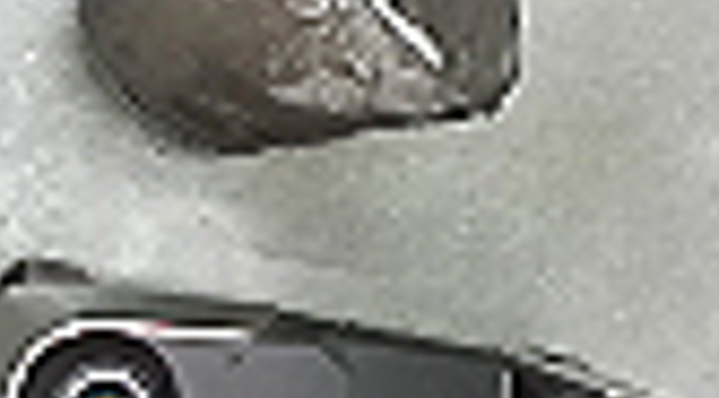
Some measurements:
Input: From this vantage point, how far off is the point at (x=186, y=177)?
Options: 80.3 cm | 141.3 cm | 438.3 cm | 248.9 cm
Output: 80.3 cm
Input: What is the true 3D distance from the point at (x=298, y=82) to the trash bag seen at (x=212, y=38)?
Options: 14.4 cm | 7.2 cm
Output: 7.2 cm
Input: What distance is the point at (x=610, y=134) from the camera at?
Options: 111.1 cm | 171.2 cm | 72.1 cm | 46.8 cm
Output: 111.1 cm
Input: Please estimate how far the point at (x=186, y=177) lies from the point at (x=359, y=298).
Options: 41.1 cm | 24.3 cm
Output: 24.3 cm
